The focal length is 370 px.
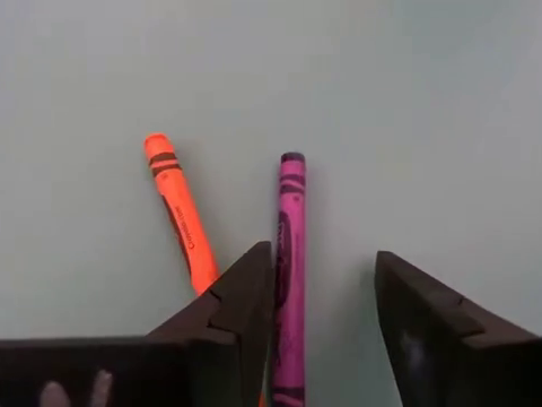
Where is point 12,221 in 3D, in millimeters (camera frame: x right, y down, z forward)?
(-79, 5, 116)

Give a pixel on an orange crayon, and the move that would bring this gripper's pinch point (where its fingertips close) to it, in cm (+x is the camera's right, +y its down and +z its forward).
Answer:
[181,215], offset (-4.2, -1.5, -0.2)

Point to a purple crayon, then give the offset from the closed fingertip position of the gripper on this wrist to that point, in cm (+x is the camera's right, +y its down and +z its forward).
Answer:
(290, 271), offset (-1.1, 0.0, -0.8)

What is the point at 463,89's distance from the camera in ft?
0.45

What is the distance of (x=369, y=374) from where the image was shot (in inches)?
3.83

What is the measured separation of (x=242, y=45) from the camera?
14.6 cm

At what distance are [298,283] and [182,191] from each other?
0.04 metres

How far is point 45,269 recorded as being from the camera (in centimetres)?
10.9

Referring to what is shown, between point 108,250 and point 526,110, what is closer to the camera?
point 108,250

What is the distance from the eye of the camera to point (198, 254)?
0.336 ft

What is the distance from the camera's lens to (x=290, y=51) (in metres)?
0.14

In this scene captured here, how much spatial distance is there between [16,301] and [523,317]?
0.478 feet

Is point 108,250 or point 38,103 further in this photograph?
point 38,103

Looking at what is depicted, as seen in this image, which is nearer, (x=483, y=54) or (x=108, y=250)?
(x=108, y=250)

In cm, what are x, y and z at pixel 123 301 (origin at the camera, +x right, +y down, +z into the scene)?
(-4.2, 2.8, 10.6)

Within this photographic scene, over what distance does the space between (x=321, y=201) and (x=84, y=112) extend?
0.294 ft

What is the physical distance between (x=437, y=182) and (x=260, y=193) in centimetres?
6.0

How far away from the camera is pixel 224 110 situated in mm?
133

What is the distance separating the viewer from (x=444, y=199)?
0.388 ft
